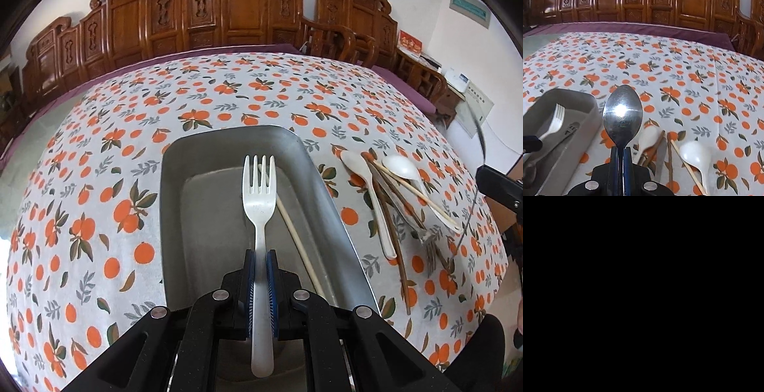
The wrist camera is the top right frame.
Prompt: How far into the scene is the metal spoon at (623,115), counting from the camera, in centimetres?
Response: 12.5 centimetres

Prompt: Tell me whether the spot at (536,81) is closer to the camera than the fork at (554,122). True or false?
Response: false

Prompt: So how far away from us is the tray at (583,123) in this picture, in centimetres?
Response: 23.7 centimetres

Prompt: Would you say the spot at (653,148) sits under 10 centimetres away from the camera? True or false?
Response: false

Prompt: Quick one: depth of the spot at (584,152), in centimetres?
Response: 25.6 centimetres

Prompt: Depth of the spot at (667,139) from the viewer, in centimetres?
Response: 28.4 centimetres

